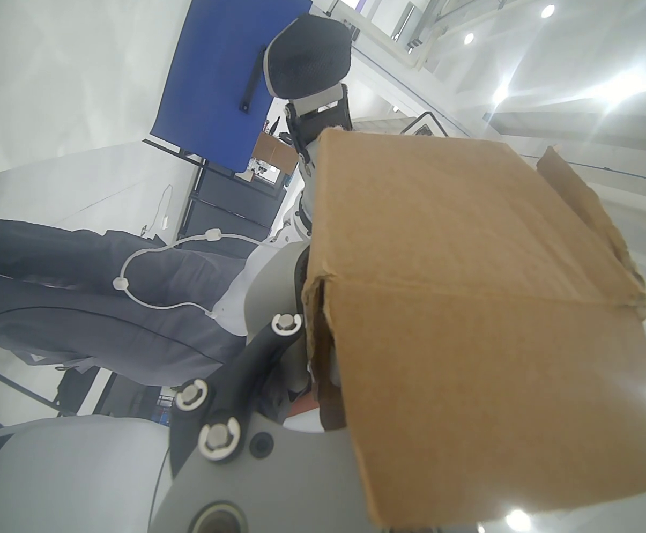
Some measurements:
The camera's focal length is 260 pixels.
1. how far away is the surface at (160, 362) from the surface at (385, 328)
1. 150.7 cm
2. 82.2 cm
2.
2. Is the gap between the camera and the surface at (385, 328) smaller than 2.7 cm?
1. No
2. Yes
1.
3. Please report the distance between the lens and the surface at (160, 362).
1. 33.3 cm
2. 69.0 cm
2.
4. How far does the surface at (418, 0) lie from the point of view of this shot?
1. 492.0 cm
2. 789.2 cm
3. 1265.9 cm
1.
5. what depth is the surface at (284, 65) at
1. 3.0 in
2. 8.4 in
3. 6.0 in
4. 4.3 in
3.
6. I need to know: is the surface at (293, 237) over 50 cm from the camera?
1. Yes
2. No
2.
